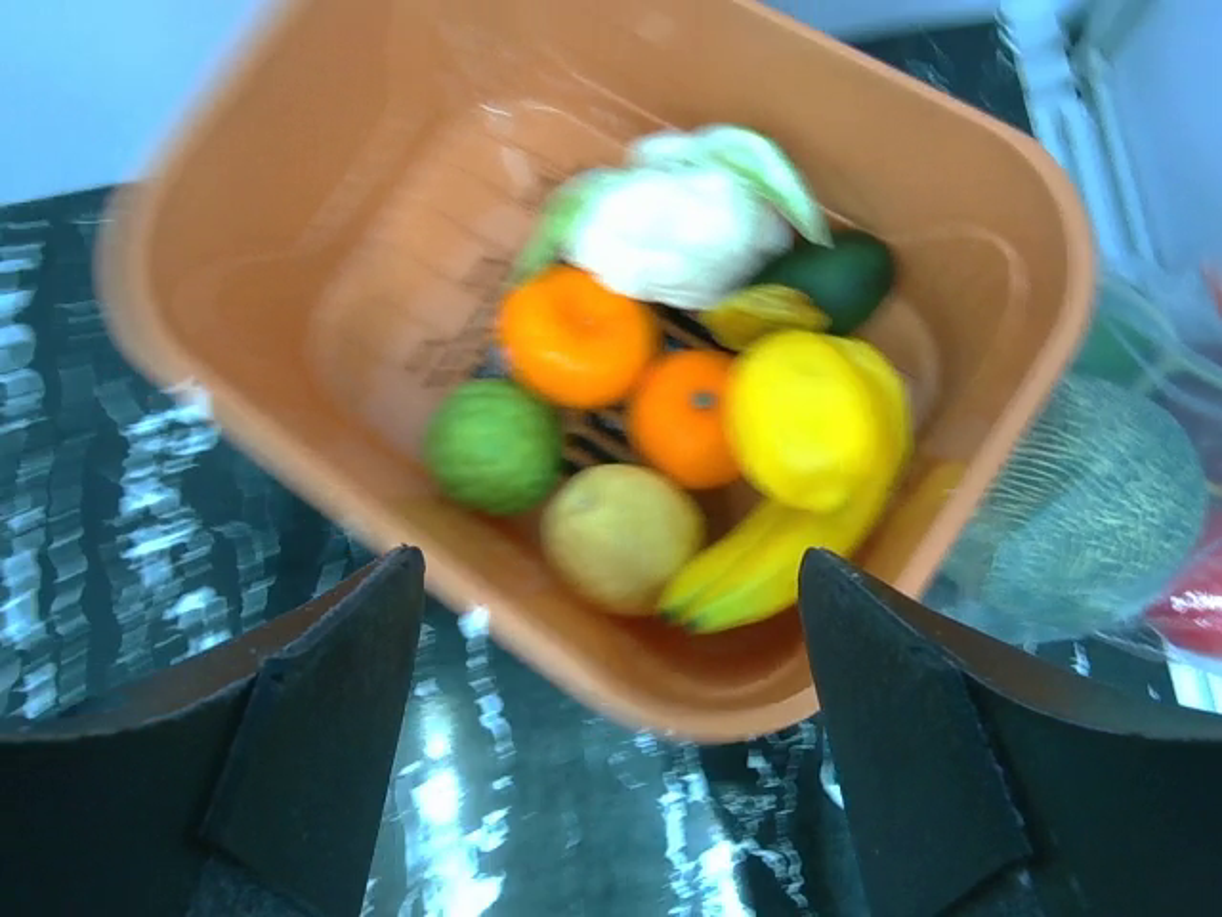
(1) With sorted(objs, key=lambda o: -o.x), would the orange bin located at <302, 266> appear after or before a detection at the image's centre column?
Solution: after
(2) Because of the orange bin located at <302, 266>, which side of the frame is the safe lane, left or right?
Solution: right
